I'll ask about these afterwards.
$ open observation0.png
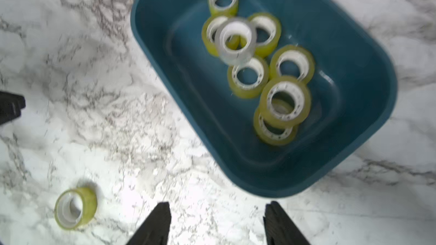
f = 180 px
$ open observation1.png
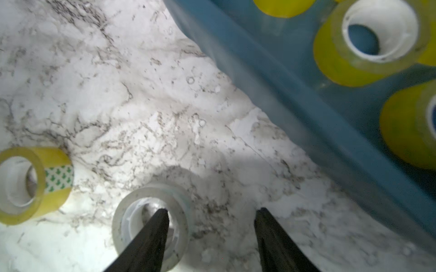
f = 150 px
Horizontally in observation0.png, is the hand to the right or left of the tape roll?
right
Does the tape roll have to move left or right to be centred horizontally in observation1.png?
right
